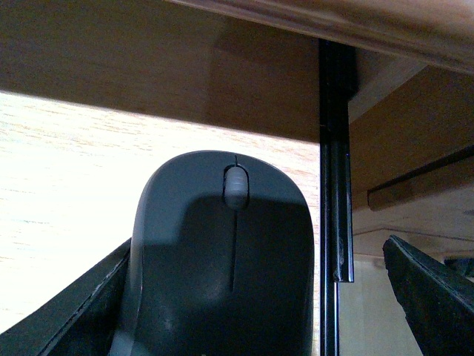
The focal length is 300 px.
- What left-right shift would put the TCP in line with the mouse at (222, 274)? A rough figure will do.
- Left by 12 millimeters
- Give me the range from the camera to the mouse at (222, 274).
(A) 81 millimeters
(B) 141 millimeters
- A
